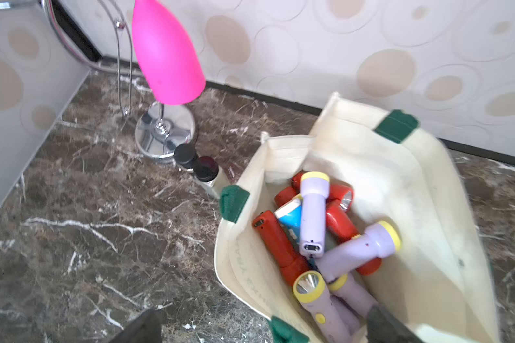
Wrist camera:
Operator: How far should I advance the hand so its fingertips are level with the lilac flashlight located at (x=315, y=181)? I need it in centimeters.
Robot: ~25.6 cm.
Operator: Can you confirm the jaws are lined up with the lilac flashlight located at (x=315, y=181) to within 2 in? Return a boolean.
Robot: False
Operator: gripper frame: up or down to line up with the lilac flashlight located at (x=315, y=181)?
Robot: Down.
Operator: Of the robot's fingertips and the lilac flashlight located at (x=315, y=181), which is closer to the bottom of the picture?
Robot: The robot's fingertips.
